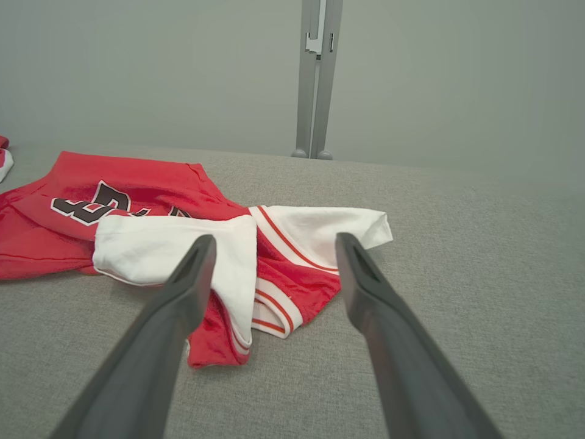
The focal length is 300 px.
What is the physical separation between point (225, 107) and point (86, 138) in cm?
46.6

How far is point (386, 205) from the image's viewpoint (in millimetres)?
389

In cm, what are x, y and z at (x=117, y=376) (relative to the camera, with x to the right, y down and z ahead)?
(-3.4, 3.1, 5.6)

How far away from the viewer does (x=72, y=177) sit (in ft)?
1.079

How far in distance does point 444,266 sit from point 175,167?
12.55 inches

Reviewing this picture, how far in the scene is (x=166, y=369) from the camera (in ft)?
0.213

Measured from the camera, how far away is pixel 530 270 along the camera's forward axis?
1.054 feet

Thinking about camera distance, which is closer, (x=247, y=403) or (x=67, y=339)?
(x=247, y=403)

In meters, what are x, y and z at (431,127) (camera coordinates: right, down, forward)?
(0.324, -0.216, 0.727)

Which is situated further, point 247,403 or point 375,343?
point 247,403

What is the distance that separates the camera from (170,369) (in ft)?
0.222

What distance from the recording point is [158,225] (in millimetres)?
248

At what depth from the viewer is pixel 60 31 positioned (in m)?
0.666

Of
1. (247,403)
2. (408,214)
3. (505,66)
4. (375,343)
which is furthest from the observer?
(505,66)

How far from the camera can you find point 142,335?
0.065 m

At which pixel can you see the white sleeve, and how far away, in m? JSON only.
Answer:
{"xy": [167, 250], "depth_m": 0.235}

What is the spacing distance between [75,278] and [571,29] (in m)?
0.901

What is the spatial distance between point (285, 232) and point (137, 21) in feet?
2.242
